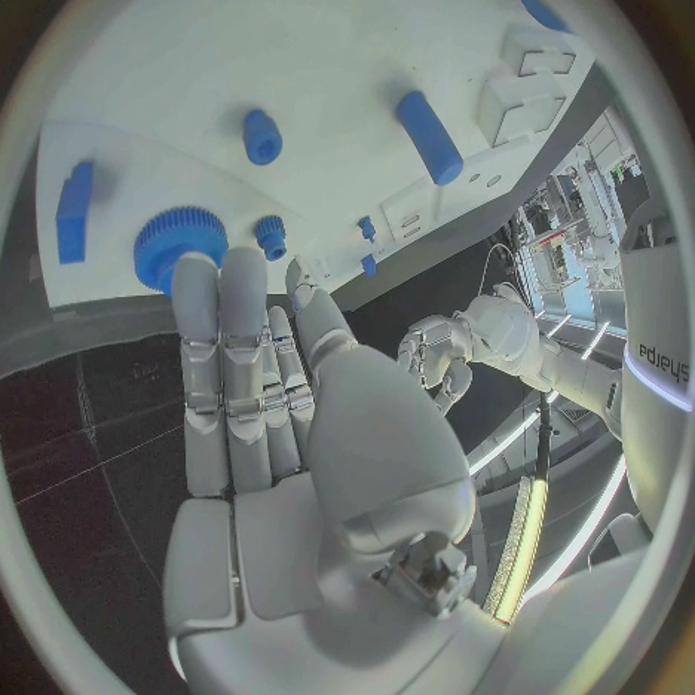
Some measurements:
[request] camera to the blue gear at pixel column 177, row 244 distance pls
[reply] around 3.3 inches
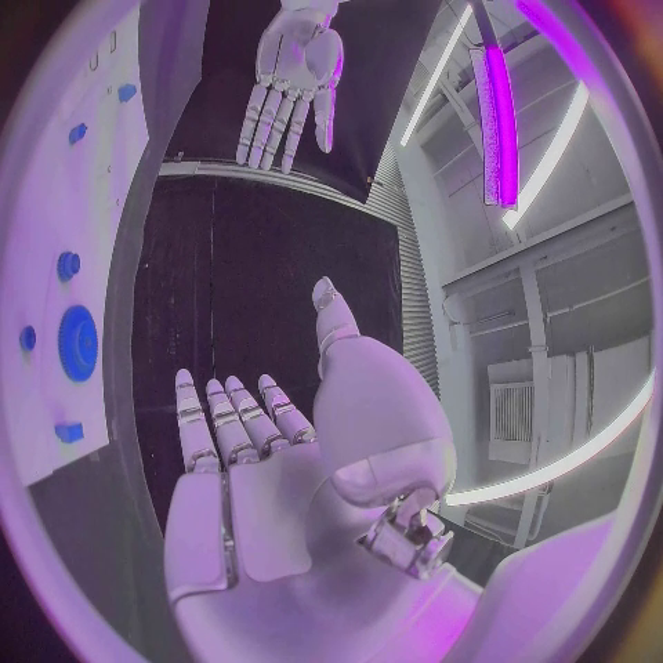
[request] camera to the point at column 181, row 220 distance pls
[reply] around 23.9 inches
